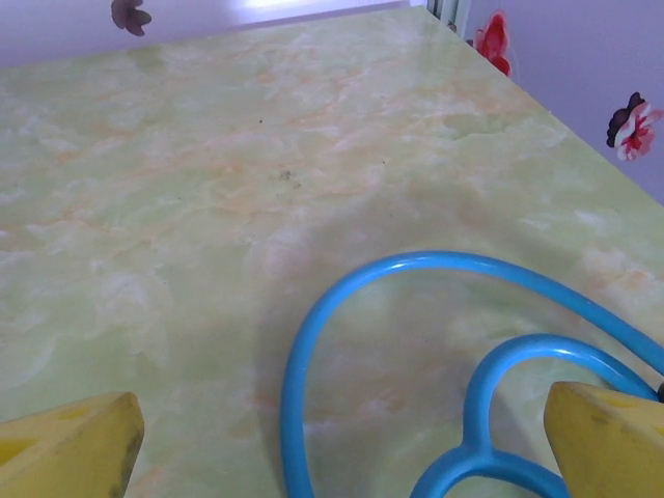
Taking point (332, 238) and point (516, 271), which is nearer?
point (516, 271)

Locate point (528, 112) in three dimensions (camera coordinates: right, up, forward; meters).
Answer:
(0.134, 0.095, 0.278)

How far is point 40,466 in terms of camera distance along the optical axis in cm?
6.5

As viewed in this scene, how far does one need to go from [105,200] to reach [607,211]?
0.912ft

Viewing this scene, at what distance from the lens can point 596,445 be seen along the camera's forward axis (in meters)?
0.076

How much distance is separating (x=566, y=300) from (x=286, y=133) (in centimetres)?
19.1

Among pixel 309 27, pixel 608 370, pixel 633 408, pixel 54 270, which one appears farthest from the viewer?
pixel 309 27

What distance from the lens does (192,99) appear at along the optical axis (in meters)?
0.300

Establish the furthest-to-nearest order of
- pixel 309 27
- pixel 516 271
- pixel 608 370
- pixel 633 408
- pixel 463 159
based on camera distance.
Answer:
1. pixel 309 27
2. pixel 463 159
3. pixel 516 271
4. pixel 608 370
5. pixel 633 408

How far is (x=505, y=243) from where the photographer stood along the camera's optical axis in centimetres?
20.1

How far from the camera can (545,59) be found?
0.351 meters

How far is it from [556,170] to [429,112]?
0.303 feet

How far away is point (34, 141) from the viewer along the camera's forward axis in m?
0.269

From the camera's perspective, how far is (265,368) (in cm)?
16.2

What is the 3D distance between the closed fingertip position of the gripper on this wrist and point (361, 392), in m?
0.065

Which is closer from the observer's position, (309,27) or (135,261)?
(135,261)

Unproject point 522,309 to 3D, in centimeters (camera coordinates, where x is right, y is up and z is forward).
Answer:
(8.2, -2.6, 17.5)

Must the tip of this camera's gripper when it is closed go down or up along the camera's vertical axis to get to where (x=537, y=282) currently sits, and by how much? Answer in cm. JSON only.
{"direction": "up", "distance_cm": 2.3}

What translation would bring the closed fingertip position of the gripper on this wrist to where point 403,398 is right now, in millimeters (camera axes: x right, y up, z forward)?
(24, -20, 59)

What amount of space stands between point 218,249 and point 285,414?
93 millimetres

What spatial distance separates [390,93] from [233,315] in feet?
0.676

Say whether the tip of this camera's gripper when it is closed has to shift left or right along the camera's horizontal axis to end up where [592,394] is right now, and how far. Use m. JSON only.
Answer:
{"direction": "right", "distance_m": 0.051}

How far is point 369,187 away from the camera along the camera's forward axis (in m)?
0.231

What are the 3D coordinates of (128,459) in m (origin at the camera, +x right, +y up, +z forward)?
(-0.046, -0.047, 0.089)

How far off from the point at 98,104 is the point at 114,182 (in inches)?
3.95

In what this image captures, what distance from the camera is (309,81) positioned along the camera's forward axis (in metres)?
0.312

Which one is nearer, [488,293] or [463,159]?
[488,293]
